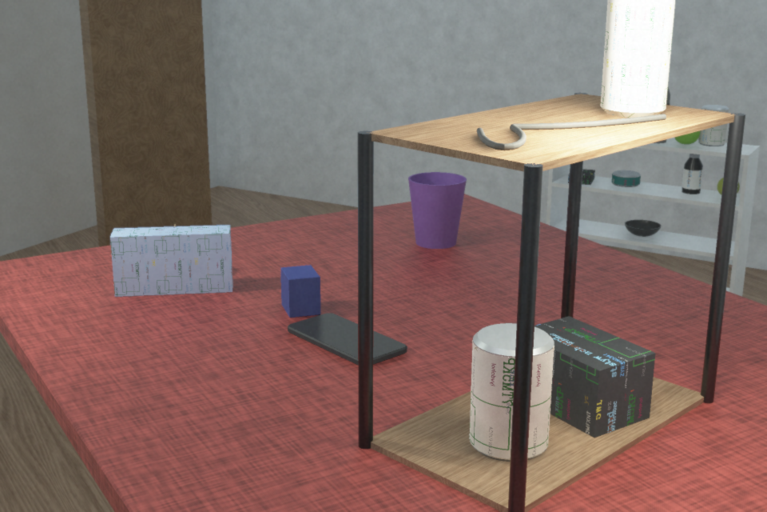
depth at the block seen at (x=300, y=291): 4 ft
closer one (the phone seen at (x=343, y=338), the cup seen at (x=436, y=208)): The phone
the spot at (x=585, y=388) depth estimate: 3 ft
depth of the spot at (x=536, y=502): 3 ft
farther item, the spot at (x=525, y=273) vs the spot at (x=617, y=91): The spot at (x=617, y=91)
the spot at (x=697, y=265) distance from lens: 14 ft
the spot at (x=427, y=193) z-depth: 5 ft
the cup seen at (x=436, y=208) / the block seen at (x=300, y=291) distance: 1 ft
